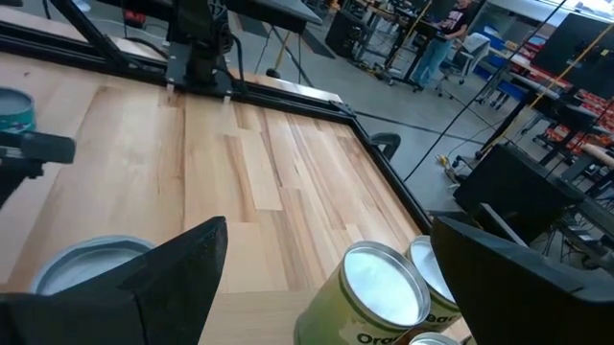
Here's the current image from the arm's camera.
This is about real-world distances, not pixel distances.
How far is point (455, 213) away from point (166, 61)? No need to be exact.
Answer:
Just about 2.4 m.
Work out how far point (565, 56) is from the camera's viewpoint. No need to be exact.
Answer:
I'd estimate 2.3 m.
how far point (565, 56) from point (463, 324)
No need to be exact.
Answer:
Around 2.8 m.
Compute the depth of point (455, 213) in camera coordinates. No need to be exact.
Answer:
I'd estimate 2.4 m.
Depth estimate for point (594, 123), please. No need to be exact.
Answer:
Around 2.3 m.
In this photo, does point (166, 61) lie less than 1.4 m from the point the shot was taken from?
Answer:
yes
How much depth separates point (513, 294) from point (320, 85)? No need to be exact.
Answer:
Point (320, 85) is 3.4 m farther back.
